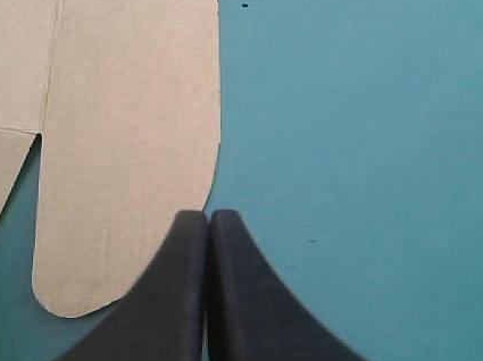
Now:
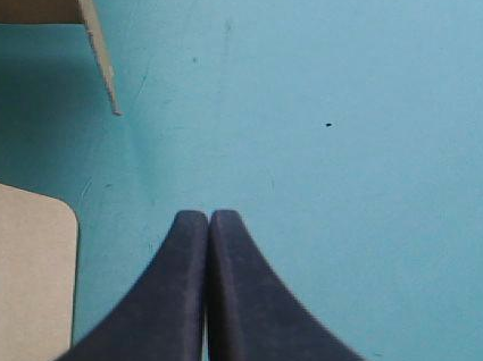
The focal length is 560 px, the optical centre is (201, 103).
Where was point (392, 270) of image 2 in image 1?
[332, 167]
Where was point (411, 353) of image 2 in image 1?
[347, 244]
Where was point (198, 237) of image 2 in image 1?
on the gripper
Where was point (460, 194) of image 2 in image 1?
[402, 92]
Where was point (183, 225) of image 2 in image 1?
on the gripper
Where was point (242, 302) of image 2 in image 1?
on the gripper
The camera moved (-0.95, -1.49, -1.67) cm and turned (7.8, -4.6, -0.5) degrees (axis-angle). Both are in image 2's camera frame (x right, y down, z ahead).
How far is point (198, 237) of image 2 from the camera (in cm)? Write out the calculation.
Match in image 1: it moves with the camera, so can't triangulate
Depth ≈ 10.3 cm
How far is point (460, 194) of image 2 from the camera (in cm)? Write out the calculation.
Match in image 1: (402, 92)
Lens distortion: small
With the camera's turn undone = (402, 92) rotated by (-7.8, 4.6, 0.5) degrees = (456, 172)
Parallax in y = 172 - 194 = -22 px
Pixels from centre = 172 - 103 = 69 px
Depth = (focal length × move down - pixels from centre × move ahead) / parallax = (560 × (-1.49) - 69 × (-1.67)) / (-22) = (-834.4 - (-115.23)) / (-22) = -719.17 / (-22) = 32.7 cm
